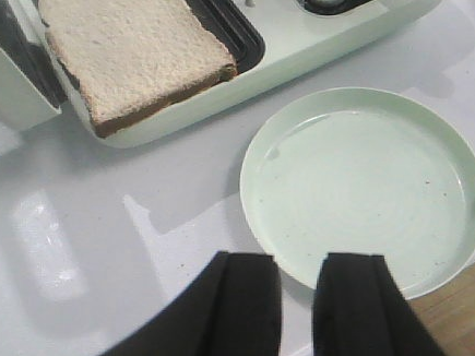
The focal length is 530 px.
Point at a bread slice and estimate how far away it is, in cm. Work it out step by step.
Pixel: (122, 33)
Edge pixels: (66, 67), (185, 3)
Size in pixels = √((185 - 66)² + (67 - 3)²) = 135 px
True size ≈ 9.8 cm
Depth = focal length · true size / size in pixels = 530 · 9.8 / 135 = 38.5 cm
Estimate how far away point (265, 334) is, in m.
0.086
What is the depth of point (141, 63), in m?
0.381
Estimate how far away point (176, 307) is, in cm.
9.0
